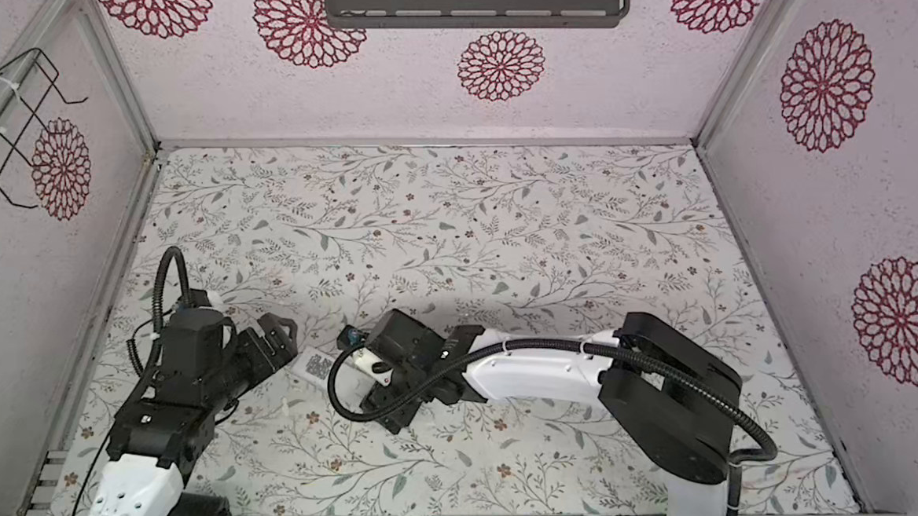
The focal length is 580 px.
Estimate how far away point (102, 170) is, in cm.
110.6
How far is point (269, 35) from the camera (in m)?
1.088
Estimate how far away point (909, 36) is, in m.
0.785
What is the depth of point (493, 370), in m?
0.606
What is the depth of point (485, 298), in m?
1.004
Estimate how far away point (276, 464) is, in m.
0.833
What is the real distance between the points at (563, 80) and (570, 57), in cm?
5.0
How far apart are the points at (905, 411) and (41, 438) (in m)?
1.242
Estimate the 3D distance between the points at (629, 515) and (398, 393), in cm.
35.5
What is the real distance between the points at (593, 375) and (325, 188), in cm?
74.3
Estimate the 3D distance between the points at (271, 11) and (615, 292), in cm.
78.3
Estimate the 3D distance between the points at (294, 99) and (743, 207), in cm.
93.3
